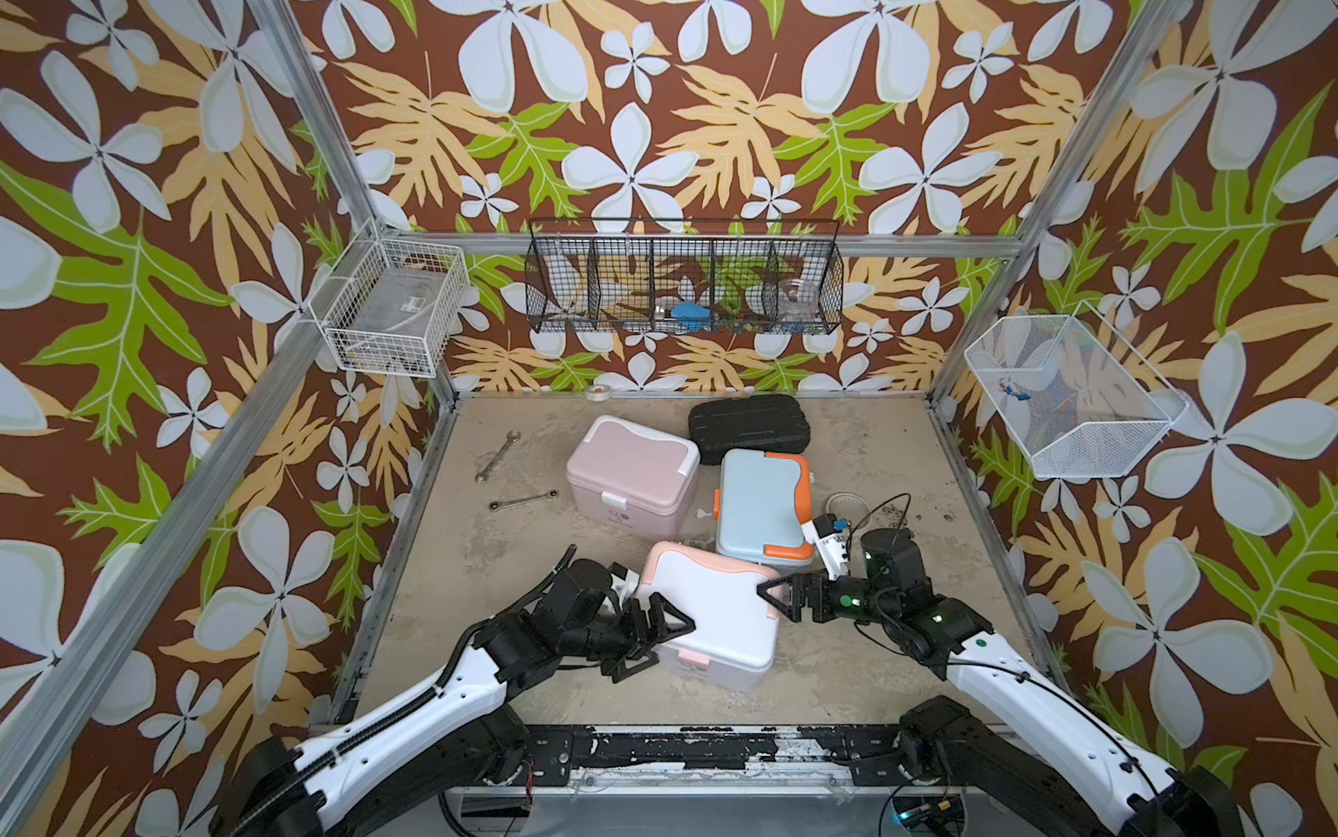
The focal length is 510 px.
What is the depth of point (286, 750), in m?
0.434
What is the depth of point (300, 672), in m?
0.754
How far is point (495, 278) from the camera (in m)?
1.027
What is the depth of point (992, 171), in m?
0.869
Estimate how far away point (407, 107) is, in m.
0.790
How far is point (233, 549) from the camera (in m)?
0.635
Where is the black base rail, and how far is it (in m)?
(562, 754), 0.760 m
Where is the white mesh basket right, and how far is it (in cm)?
(1077, 396), 83.5 cm
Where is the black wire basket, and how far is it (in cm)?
(786, 275), 98.9 cm
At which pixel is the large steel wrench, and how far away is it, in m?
(480, 477), 1.085 m
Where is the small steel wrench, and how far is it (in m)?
(494, 507), 1.032 m
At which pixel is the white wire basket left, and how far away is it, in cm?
(392, 307), 87.2 cm
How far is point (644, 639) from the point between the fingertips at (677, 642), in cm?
10.3
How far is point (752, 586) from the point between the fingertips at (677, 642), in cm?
13.8
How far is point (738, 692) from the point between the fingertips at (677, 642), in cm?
16.9
